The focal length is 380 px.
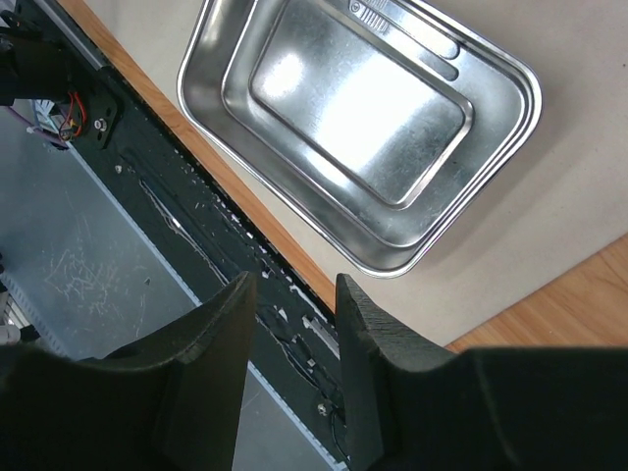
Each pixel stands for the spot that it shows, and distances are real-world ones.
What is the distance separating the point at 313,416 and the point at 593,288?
281 mm

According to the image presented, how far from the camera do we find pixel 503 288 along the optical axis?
0.891ft

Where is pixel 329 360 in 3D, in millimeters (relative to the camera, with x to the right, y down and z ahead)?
(18, 125, 372)

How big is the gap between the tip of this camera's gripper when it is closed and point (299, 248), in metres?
0.20

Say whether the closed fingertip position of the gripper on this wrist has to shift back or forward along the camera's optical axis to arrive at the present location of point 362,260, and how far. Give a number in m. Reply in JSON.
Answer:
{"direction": "forward", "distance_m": 0.126}

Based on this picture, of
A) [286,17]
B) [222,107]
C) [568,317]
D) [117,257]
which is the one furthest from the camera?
[117,257]

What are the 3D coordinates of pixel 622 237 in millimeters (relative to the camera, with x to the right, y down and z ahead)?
(191, 3, 232)

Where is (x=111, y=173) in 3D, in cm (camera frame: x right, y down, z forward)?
(-23.9, -7.2, 45.4)

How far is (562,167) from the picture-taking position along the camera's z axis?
23.5 centimetres

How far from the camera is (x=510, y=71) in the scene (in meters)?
0.21

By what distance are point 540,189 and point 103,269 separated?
51.6cm

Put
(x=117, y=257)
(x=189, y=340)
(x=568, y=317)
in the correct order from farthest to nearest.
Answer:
(x=117, y=257), (x=568, y=317), (x=189, y=340)

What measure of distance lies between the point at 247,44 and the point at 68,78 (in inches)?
9.62

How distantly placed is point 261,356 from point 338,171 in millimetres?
222

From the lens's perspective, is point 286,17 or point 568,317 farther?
point 286,17

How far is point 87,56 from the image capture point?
0.42 meters

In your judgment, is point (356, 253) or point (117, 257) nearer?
point (356, 253)

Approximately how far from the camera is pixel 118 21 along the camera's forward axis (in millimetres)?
386

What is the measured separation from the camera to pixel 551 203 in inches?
9.58

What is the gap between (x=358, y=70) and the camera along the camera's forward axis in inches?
11.08

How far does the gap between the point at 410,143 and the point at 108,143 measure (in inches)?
13.89

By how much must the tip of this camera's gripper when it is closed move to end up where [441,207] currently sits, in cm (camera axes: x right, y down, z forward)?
(10.2, -3.8, 13.0)

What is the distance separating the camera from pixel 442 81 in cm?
25.6

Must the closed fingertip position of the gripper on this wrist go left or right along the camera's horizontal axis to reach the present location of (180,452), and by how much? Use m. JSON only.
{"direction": "left", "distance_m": 0.018}

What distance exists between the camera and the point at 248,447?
46.4 centimetres

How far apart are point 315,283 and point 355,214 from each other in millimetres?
81
